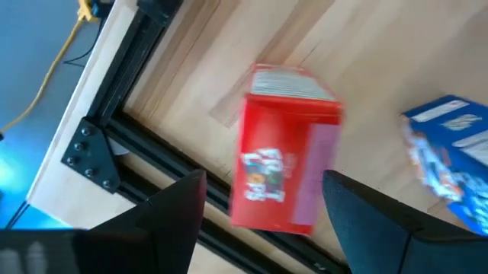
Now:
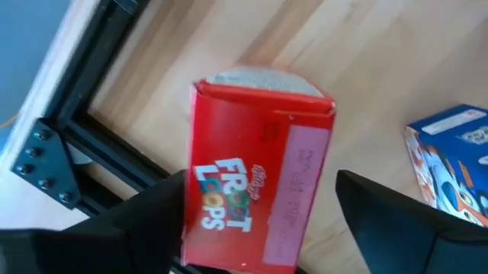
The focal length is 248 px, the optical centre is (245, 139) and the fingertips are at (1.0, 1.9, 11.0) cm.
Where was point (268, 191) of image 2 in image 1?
[298, 172]
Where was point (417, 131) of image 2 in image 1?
[409, 119]
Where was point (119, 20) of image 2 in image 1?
[153, 32]
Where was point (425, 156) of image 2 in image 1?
[416, 140]
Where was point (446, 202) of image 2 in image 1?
[433, 178]
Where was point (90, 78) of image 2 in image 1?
[127, 81]
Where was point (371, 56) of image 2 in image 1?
[371, 54]
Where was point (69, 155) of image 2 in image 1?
[110, 148]
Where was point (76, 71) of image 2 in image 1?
[115, 76]
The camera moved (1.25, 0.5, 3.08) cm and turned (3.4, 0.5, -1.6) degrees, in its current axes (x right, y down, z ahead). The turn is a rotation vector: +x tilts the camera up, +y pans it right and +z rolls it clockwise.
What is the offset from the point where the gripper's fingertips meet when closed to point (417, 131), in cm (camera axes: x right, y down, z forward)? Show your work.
In image 1: (409, 119)
Lens distortion: small
Without the rotation = (409, 119) rotated by (-3.4, -0.5, 1.6) degrees = (406, 138)
Shift in x = 406 - 417 = -11 px
Pixels from centre = 406 - 245 = 161 px
Depth = (focal length × move right - pixels from centre × move ahead) / shift = (248 × 1.25 - 161 × 3.08) / (-11) = (310 - 495.88) / (-11) = -185.88 / (-11) = 16.9 cm
Right of the camera ≈ 11.9 cm
Down from the camera ≈ -0.5 cm
Offset = (right, down, depth) - fingertips = (11.9, -0.5, 16.9) - (1.0, 1.9, 11.0) = (10.9, -2.4, 5.9) cm
Between the fingers? no
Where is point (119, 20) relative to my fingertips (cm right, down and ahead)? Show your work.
In image 1: (153, 32)
Lens distortion: small
Without the rotation = (153, 32) rotated by (-3.4, -0.5, 1.6) degrees = (156, 46)
Shift in x = 156 - 119 = 37 px
Pixels from centre = 156 - 245 = -89 px
Depth = (focal length × move right - pixels from centre × move ahead) / shift = (248 × 1.25 - (-89) × 3.08) / 37 = (310 - (-274.12)) / 37 = 584.12 / 37 = 15.8 cm
Right of the camera = (x - centre x) × depth / focal length = (119 - 245) × 15.8 / 248 = -8.0 cm
Down from the camera = (y - centre y) × depth / focal length = (20 - 139) × 15.8 / 248 = -7.6 cm
Offset = (right, down, depth) - fingertips = (-8.0, -7.6, 15.8) - (1.0, 1.9, 11.0) = (-9.0, -9.5, 4.8) cm
Between the fingers? no
